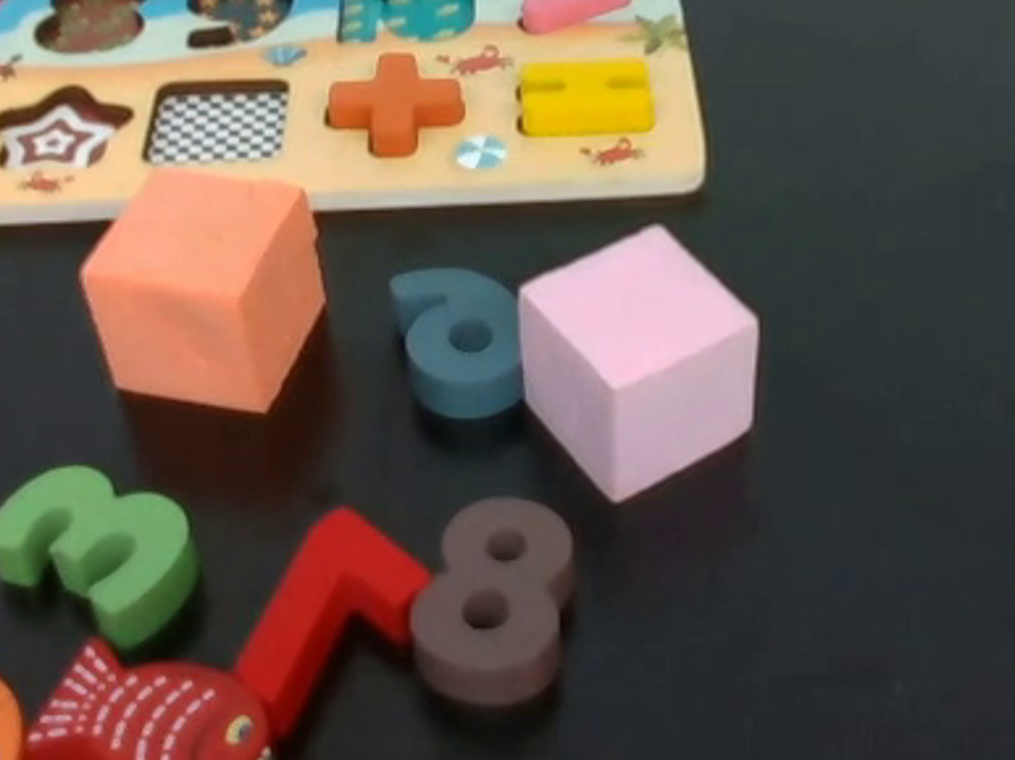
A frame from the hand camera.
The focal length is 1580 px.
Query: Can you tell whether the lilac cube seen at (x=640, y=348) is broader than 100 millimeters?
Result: no
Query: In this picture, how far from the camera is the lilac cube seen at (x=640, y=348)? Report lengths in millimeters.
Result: About 335 millimeters from the camera.
